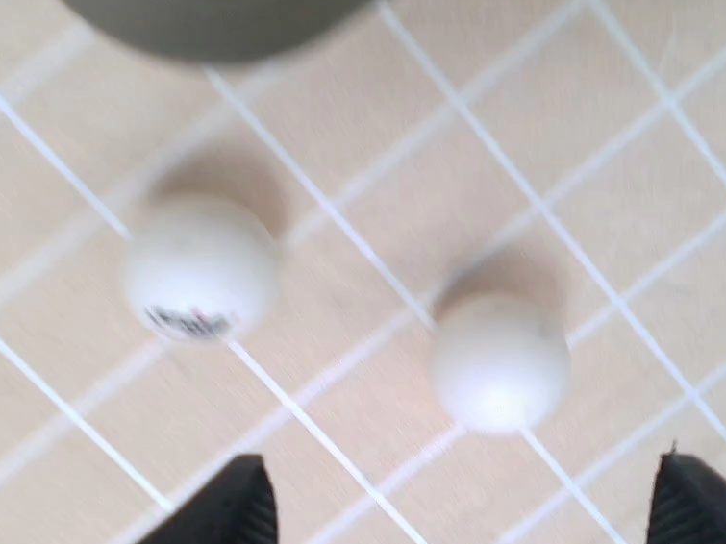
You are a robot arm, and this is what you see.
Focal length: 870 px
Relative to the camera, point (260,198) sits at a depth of 252mm.
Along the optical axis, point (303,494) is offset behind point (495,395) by 42mm.
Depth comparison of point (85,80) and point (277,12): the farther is point (85,80).
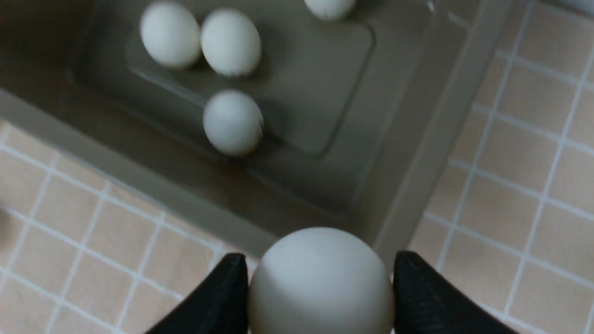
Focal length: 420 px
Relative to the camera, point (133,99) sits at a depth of 313mm.
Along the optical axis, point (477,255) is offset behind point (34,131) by 56mm.
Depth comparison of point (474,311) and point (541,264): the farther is point (541,264).
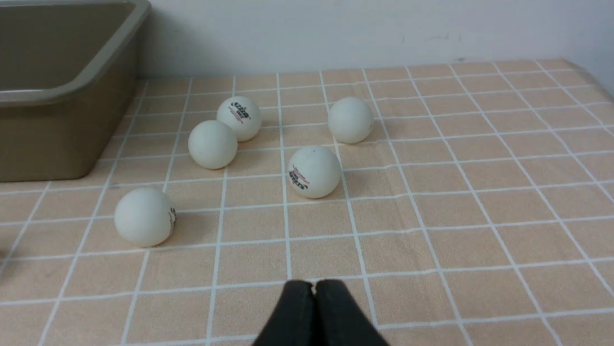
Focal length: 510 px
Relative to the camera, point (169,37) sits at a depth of 555mm.
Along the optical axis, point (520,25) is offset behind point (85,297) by 250mm.
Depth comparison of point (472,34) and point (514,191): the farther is point (472,34).
